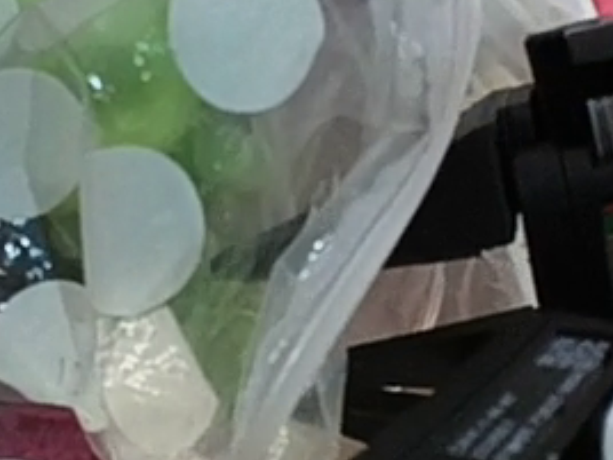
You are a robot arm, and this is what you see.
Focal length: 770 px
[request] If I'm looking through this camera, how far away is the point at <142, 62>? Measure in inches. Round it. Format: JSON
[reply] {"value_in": 5}
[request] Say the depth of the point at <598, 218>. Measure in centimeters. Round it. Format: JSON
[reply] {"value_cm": 12}
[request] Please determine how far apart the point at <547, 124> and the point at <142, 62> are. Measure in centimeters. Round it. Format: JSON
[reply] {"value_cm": 7}
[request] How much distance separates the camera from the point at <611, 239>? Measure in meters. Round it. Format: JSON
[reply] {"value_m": 0.13}
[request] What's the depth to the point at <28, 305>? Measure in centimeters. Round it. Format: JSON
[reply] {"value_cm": 14}
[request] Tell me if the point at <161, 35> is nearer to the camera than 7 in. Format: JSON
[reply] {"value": true}
